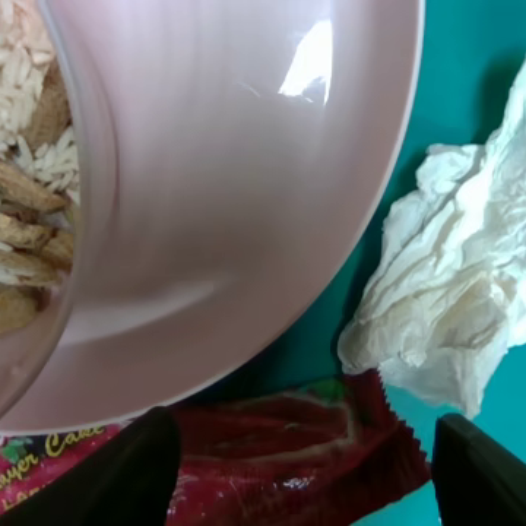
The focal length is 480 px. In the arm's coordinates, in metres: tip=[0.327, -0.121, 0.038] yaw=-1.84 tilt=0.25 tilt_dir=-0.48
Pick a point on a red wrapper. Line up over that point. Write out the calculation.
Red wrapper: pixel (276, 437)
Going straight down, the gripper lands at: (297, 353)
Offset right in the image ≈ -0.006 m
Offset up in the image ≈ -0.010 m
Image right, in the arm's axes = (cos(yaw), sin(yaw)) = (cos(-1.84), sin(-1.84)) = (-0.266, -0.964)
Image up, in the arm's axes = (-sin(yaw), cos(yaw)) = (0.964, -0.266)
Move = offset right × image right + offset up × image up = -0.006 × (-0.266, -0.964) + (-0.010) × (0.964, -0.266) = (-0.008, 0.008) m
Target = tip + move = (0.327, -0.121) + (-0.008, 0.008) = (0.319, -0.113) m
Distance to move = √((-0.008)² + 0.008²) = 0.011 m
Lined up before moving (within 0.02 m)? 0.011 < 0.02, so yes
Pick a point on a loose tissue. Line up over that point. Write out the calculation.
Loose tissue: pixel (498, 263)
Going straight down, the gripper lands at: (297, 353)
Offset right in the image ≈ 0.047 m
Offset up in the image ≈ 0.030 m
Image right, in the arm's axes = (cos(yaw), sin(yaw)) = (cos(-1.84), sin(-1.84)) = (-0.266, -0.964)
Image up, in the arm's axes = (-sin(yaw), cos(yaw)) = (0.964, -0.266)
Move = offset right × image right + offset up × image up = 0.047 × (-0.266, -0.964) + 0.030 × (0.964, -0.266) = (0.016, -0.053) m
Target = tip + move = (0.327, -0.121) + (0.016, -0.053) = (0.343, -0.174) m
Distance to move = √(0.016² + (-0.053)²) = 0.055 m
Lined up before moving (within 0.02 m)? 0.055 ≥ 0.02, so no
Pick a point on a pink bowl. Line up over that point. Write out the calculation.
Pink bowl: pixel (221, 190)
Going straight down, the gripper lands at: (297, 353)
Offset right in the image ≈ -0.020 m
Offset up in the image ≈ 0.045 m
Image right, in the arm's axes = (cos(yaw), sin(yaw)) = (cos(-1.84), sin(-1.84)) = (-0.266, -0.964)
Image up, in the arm's axes = (-sin(yaw), cos(yaw)) = (0.964, -0.266)
Move = offset right × image right + offset up × image up = -0.020 × (-0.266, -0.964) + 0.045 × (0.964, -0.266) = (0.049, 0.007) m
Target = tip + move = (0.327, -0.121) + (0.049, 0.007) = (0.376, -0.114) m
Distance to move = √(0.049² + 0.007²) = 0.049 m
Lined up before moving (within 0.02 m)? 0.049 ≥ 0.02, so no
